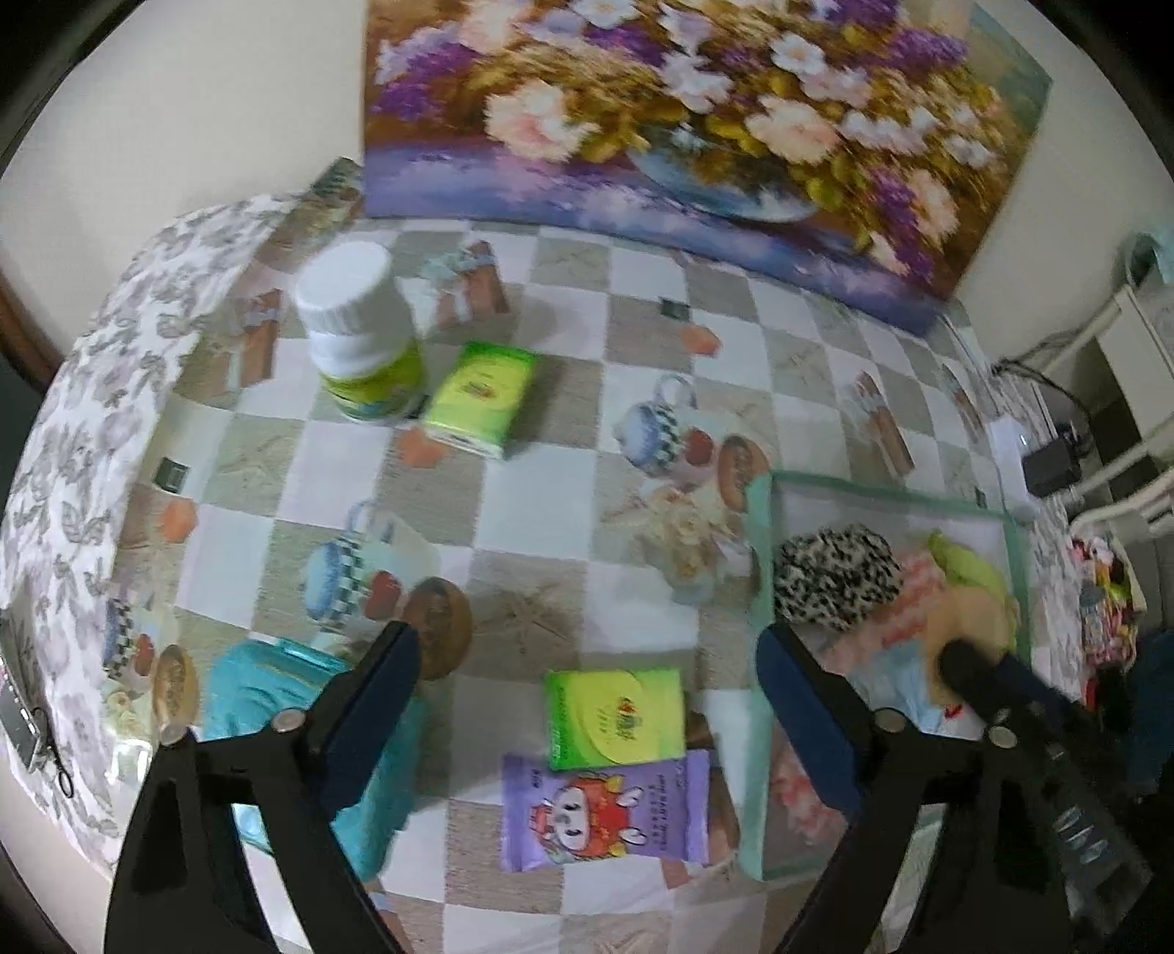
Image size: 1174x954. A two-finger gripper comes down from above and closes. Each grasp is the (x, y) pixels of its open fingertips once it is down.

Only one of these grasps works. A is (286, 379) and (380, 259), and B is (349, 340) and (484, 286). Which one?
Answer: A

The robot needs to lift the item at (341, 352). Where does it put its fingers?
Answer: [[292, 352], [422, 291]]

